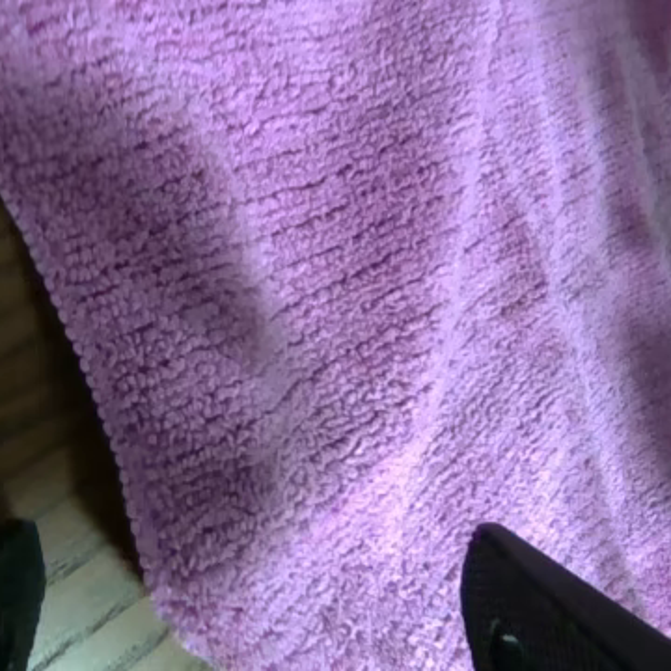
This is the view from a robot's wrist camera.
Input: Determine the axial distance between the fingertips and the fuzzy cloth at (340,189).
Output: 6.8 centimeters
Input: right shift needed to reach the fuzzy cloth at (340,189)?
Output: yes
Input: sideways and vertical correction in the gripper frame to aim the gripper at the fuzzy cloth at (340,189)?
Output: 2.2 centimeters to the right, 4.2 centimeters up
